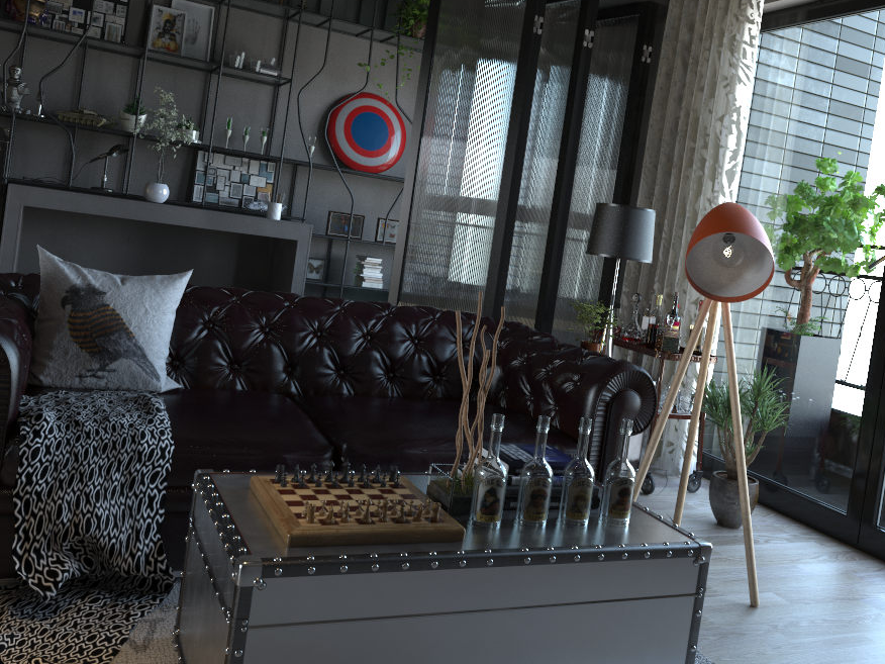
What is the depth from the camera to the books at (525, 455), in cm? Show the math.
Edge pixels: (499, 455), (572, 459)
Real span across the view: about 21.5 cm
Span in the image = sqrt((572 - 499)^2 + (459 - 455)^2) = 73 px
Focal length: about 900 px
Depth = focal length * real span / span in the image = 900 * 21.5 / 73 = 265.1 cm
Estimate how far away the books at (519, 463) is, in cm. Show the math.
Edge pixels: (500, 452), (569, 459)
Real span across the view: about 20.5 cm
Span in the image = sqrt((569 - 500)^2 + (459 - 452)^2) = 69 px
Depth = focal length * real span / span in the image = 900 * 20.5 / 69 = 267.4 cm
